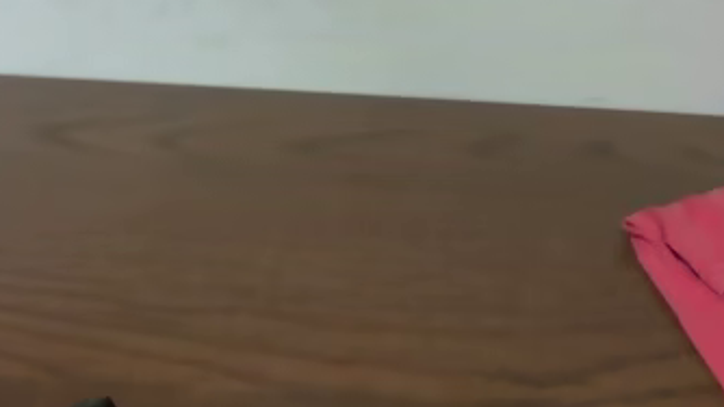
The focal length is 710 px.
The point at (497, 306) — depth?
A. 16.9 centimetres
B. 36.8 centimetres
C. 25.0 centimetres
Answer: B
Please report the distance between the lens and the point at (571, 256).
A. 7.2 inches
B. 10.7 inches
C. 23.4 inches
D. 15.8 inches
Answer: D
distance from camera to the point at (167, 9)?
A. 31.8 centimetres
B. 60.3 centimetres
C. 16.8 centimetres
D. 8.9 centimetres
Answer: B
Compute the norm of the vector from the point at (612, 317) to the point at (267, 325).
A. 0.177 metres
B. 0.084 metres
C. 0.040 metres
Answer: A
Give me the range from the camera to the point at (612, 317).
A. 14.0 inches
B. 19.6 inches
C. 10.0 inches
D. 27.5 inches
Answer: A
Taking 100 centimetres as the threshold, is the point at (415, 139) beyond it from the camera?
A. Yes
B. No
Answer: B
